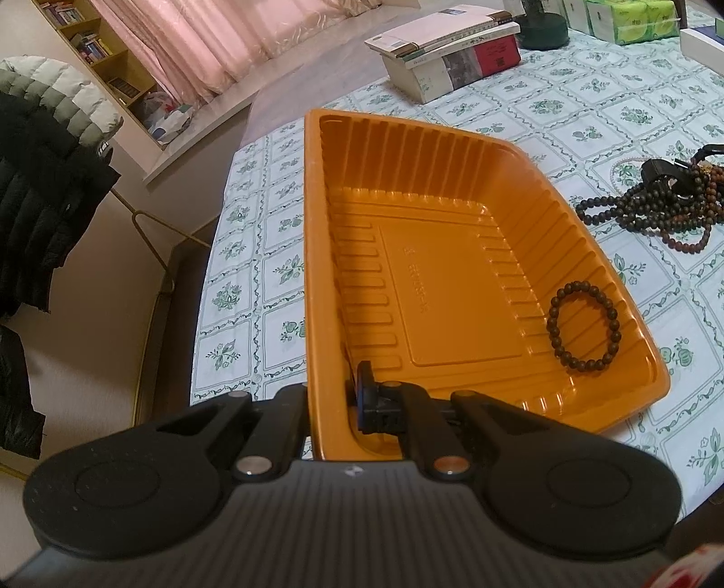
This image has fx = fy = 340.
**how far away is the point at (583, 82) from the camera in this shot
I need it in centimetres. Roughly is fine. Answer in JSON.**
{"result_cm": 35}

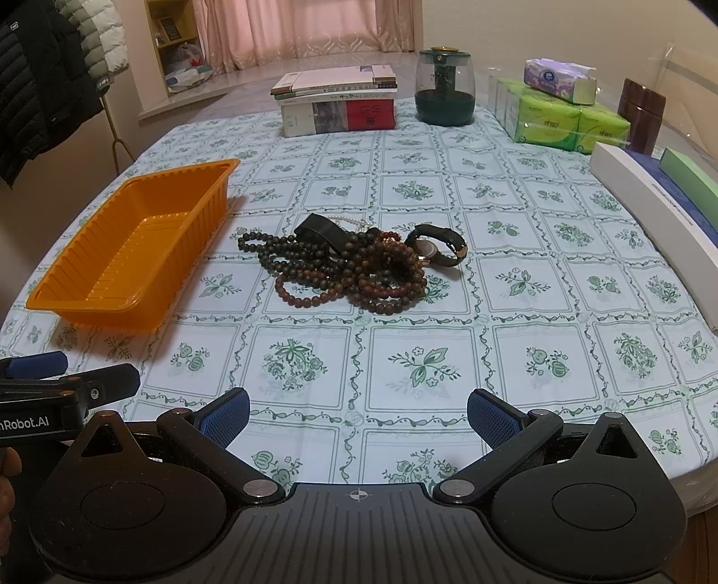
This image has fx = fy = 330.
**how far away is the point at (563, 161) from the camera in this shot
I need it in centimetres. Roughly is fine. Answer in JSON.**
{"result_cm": 45}

